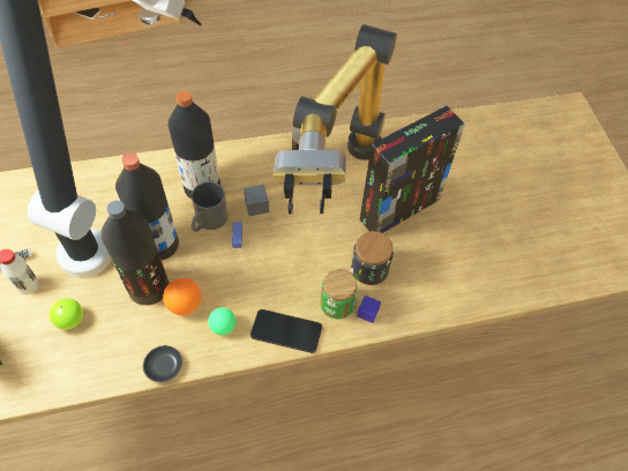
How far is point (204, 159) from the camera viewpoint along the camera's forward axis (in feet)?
4.664

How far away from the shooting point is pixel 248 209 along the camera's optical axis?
1500 millimetres

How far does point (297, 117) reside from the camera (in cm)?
126.4

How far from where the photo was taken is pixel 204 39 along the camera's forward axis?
2807 mm

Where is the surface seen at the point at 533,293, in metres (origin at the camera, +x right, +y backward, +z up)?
(0.501, -1.435, -0.133)

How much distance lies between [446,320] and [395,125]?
1.859 ft

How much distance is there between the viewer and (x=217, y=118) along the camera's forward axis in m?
2.573

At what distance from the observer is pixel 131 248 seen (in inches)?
47.33

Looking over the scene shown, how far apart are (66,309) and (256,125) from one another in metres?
1.394

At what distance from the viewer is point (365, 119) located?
150.9 cm

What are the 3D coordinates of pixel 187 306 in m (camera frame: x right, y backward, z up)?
(-0.260, -1.341, -0.146)

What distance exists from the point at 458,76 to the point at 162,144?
50.55 inches

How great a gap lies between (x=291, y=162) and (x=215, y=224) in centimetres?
38.0

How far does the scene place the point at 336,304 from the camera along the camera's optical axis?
1323 mm

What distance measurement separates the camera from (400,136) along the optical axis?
129.8 cm

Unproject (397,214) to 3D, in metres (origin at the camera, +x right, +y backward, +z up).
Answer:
(0.195, -1.476, 0.050)
